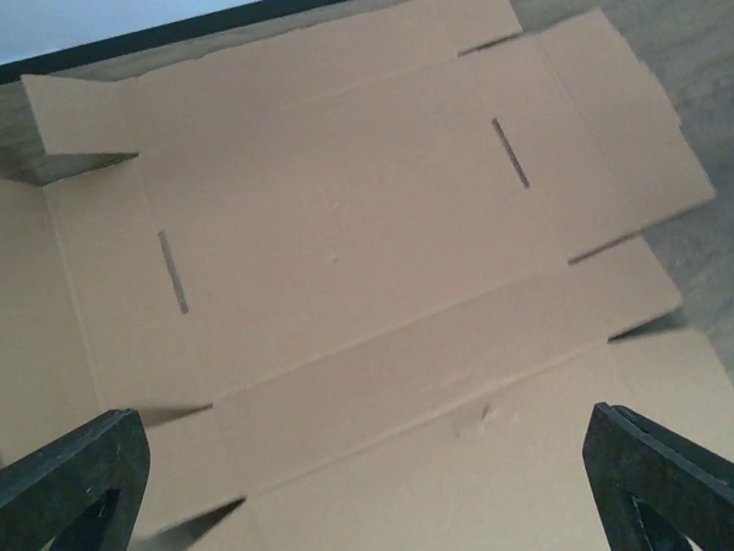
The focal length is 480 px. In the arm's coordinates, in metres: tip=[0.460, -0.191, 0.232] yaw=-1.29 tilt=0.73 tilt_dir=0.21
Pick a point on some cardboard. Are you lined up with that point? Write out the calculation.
Cardboard: at (362, 254)
Spot straight below the gripper: (346, 417)
Gap right in the image ≈ 0.011 m
Gap up in the image ≈ 0.107 m
Image right, in the arm's axes = (cos(yaw), sin(yaw)) = (cos(-1.29), sin(-1.29)) = (0.277, -0.961)
Image up, in the arm's axes = (-sin(yaw), cos(yaw)) = (0.961, 0.277)
Move = gap right × image right + gap up × image up = 0.011 × (0.277, -0.961) + 0.107 × (0.961, 0.277) = (0.106, 0.019) m
New position = tip + move = (0.460, -0.191) + (0.106, 0.019) = (0.566, -0.172) m
Length of the move = √(0.106² + 0.019²) = 0.108 m
Lined up (within 0.02 m)? 0.108 ≥ 0.02, so no
